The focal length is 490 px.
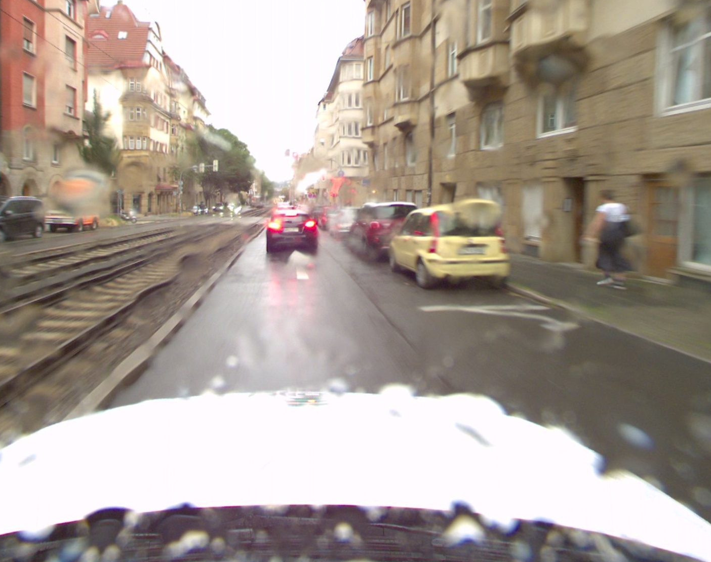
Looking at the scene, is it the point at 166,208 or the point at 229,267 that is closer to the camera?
the point at 229,267

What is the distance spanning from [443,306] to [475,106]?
12324 mm

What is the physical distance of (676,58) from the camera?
32.3 ft

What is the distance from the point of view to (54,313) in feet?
22.8

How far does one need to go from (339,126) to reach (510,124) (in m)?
42.8

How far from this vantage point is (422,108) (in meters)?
24.4

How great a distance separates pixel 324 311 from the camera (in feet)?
24.3

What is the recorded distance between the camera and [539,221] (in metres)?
14.3

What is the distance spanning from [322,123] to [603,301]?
72.7 meters

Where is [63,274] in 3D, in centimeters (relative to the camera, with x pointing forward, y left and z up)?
(965, 618, 9)

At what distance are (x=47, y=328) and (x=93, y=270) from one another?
4863 mm

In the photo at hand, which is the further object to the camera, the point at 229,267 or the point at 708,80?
the point at 229,267

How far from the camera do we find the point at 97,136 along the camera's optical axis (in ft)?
99.1

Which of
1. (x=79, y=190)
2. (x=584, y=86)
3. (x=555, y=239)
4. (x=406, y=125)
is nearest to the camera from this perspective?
(x=584, y=86)

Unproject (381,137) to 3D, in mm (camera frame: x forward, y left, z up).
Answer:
(34526, -1718, 10038)

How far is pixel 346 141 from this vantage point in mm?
54340

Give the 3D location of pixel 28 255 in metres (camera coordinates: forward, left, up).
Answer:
(13.20, 9.60, 0.65)

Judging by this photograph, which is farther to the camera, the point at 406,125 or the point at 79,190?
the point at 79,190

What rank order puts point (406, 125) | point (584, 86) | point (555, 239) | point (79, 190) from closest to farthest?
point (584, 86)
point (555, 239)
point (406, 125)
point (79, 190)

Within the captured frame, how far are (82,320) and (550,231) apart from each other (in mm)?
11113

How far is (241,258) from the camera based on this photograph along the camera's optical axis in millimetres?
14183

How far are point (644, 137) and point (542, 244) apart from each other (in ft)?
13.2

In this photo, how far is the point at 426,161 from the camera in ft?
78.7
